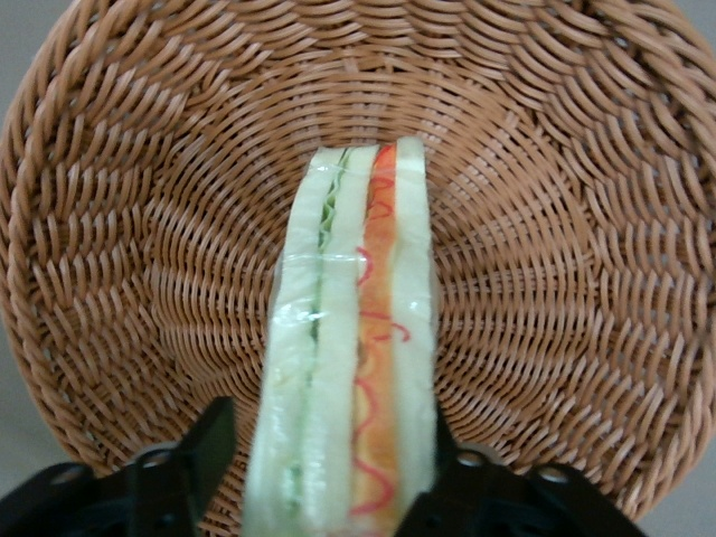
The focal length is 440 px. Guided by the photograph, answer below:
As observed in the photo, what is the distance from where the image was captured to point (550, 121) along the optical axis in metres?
0.176

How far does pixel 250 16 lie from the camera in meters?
0.162

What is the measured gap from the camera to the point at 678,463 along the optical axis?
17.2 cm

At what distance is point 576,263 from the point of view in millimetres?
192

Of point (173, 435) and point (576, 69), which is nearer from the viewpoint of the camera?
point (576, 69)

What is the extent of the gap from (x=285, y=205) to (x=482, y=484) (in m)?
0.142

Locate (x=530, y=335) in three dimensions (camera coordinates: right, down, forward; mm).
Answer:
(80, 29, 204)

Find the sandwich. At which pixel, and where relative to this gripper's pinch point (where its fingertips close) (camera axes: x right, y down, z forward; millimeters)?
(352, 336), offset (10, -35, -38)

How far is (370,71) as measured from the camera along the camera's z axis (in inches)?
7.13

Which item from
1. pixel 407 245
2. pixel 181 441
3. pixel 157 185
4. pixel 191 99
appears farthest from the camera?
pixel 157 185

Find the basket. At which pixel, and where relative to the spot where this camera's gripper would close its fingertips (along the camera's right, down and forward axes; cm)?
[168, 224], offset (-8.1, -7.7, 4.5)

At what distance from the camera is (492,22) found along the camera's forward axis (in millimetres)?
153

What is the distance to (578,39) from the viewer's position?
14.2cm

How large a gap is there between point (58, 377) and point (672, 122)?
262mm

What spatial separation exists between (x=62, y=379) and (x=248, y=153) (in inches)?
5.22

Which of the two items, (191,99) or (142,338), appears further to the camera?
(142,338)

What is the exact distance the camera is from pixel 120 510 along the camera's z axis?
9.8 cm

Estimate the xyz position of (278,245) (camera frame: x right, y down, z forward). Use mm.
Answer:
(-39, -14, 204)
